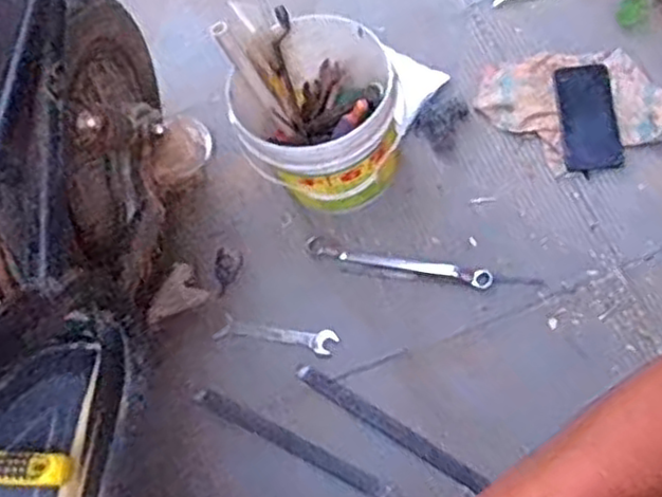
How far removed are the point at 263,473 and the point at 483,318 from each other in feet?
1.054

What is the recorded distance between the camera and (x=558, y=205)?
98.3 centimetres

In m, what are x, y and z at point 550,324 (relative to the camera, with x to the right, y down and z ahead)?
(0.275, 0.095, 0.919)

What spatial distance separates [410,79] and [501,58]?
14.4 cm

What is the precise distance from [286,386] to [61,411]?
306 millimetres

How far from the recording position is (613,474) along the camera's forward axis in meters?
0.416

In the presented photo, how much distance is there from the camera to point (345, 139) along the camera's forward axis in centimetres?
89.1

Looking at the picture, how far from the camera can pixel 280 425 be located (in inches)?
36.41

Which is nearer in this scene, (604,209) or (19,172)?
(19,172)

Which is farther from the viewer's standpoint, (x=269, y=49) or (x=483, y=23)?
(x=483, y=23)

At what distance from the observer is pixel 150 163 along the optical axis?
35.68 inches

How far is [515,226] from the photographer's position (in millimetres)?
984

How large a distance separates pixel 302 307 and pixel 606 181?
0.441 metres

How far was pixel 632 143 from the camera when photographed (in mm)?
990

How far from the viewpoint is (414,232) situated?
100.4cm

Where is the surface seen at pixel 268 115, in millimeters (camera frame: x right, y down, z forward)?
(-81, -175, 1007)

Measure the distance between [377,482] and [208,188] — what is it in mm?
463

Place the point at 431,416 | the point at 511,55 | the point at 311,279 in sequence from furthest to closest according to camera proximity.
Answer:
the point at 511,55 → the point at 311,279 → the point at 431,416

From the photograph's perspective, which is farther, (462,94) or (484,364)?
(462,94)

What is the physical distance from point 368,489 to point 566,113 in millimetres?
570

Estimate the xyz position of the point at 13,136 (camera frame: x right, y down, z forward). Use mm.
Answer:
(-252, -89, 636)

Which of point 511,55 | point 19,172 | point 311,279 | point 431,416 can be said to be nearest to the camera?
point 19,172

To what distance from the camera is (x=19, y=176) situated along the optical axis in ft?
2.108
